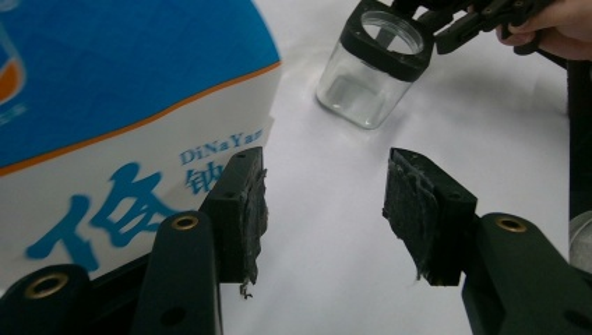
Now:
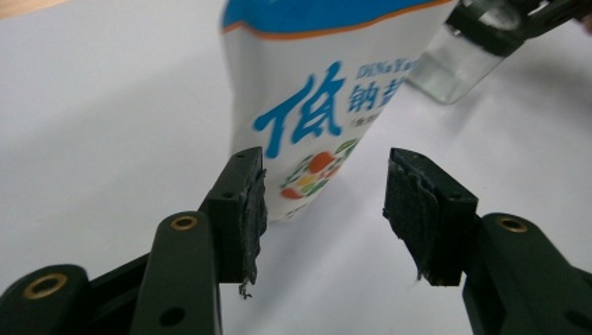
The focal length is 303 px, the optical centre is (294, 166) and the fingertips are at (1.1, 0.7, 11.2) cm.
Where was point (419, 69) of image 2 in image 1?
[341, 92]
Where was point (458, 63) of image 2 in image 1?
[381, 83]
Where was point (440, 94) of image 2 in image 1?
[364, 118]
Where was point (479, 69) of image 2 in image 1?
[394, 92]
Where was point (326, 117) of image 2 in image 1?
[152, 214]
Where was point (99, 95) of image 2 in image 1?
out of view
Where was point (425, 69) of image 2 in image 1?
[347, 92]
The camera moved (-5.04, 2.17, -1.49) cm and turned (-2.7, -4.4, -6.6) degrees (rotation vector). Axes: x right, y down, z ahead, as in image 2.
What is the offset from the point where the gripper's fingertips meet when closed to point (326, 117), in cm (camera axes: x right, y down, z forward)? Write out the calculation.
Match in image 1: (152, 214)
Lens distortion: small
Without the rotation = (152, 214) rotated by (2.7, 4.4, 6.6) degrees = (176, 184)
Parallax in x = 176 − 326 = -150 px
Pixels from centre = 176 − 294 = -118 px
Depth = (focal length × move right − pixels from centre × move ahead) / parallax = (303 × (-5.04) − (-118) × (-1.49)) / (-150) = (-1527.12 − 175.82) / (-150) = -1702.94 / (-150) = 11.4 cm
Right of the camera = (x − centre x) × depth / focal length = (326 − 294) × 11.4 / 303 = 1.2 cm
Down from the camera = (y − centre y) × depth / focal length = (117 − 166) × 11.4 / 303 = -1.8 cm
From the fingertips = (right, down, depth) − fingertips = (1.2, -1.8, 11.4) − (1.1, 0.7, 11.2) = (0.1, -2.5, 0.2) cm
If I closed now, would that point be between the fingertips? no
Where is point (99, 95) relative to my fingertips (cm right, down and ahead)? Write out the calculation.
Match in image 1: out of view, so can't triangulate
Estimated depth ≈ 21.0 cm
Right of the camera = (x − centre x) × depth / focal length = (99 − 294) × 21.0 / 303 = -13.5 cm
Down from the camera = (y − centre y) × depth / focal length = (95 − 166) × 21.0 / 303 = -4.9 cm
From the fingertips = (right, down, depth) − fingertips = (-13.5, -4.9, 21.0) − (1.1, 0.7, 11.2) = (-14.6, -5.6, 9.8) cm
If I closed now, would that point be between the fingertips? no
